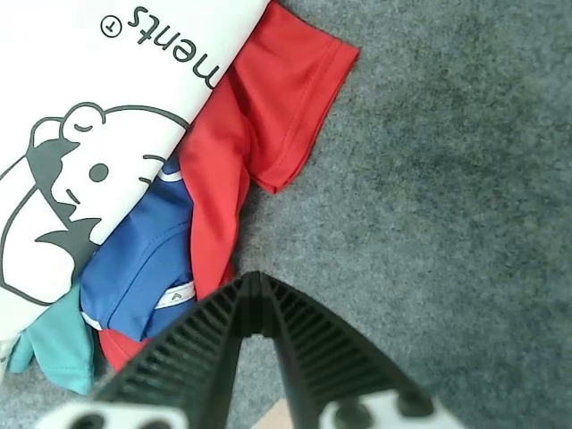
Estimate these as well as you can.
How much is the distance from the white shirt at column 108, row 117 to the teal shirt at column 58, row 343? Roughly is fine. 15 cm
What's the camera depth reading for the spot at pixel column 428, row 215? Roughly is fine. 25 cm
Which is more close to camera, the white shirt at column 108, row 117 or the teal shirt at column 58, row 343? the white shirt
Is the blue shirt at column 135, row 278 nearer than 9.3 cm to the camera or not? Answer yes or no. no
Quick one: depth of the red shirt at column 269, row 107? Roughly is fine. 24 cm
